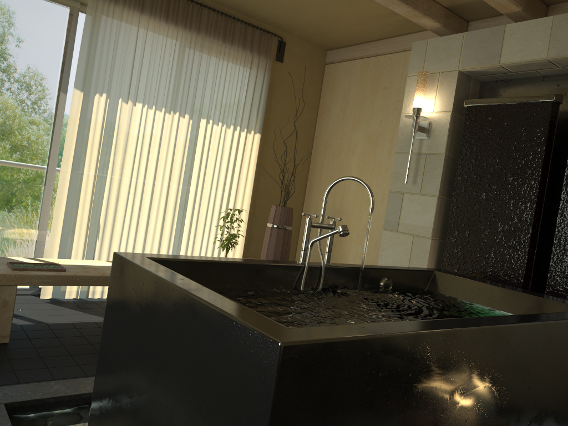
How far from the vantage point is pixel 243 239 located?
4765mm

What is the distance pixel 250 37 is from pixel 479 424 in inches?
151

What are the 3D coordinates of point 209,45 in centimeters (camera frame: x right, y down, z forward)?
(-66, -141, 432)

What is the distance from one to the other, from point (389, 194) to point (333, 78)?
67.9 inches

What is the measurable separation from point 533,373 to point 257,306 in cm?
105

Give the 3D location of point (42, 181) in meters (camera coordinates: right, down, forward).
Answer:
(-1.87, -0.19, 3.81)

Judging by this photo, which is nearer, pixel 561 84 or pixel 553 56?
pixel 553 56

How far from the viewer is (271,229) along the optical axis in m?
4.11

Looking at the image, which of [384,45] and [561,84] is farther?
[384,45]

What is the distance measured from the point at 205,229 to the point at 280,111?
141cm

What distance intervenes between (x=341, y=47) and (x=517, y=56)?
84.6 inches

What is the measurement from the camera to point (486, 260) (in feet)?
10.6

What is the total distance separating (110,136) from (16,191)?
803 millimetres

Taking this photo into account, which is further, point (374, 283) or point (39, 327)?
point (39, 327)

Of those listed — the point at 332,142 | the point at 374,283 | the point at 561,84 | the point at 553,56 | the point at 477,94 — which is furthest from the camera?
the point at 332,142

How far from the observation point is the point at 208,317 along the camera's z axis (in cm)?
129

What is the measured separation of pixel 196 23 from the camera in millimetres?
4228

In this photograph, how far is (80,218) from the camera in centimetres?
381

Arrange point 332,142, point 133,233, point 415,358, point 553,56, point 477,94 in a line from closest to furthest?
point 415,358
point 553,56
point 477,94
point 133,233
point 332,142

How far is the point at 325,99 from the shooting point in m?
5.14

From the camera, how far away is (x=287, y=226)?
4109 mm

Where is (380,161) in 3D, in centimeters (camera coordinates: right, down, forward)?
(88, -40, 446)

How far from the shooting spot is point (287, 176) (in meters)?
5.05
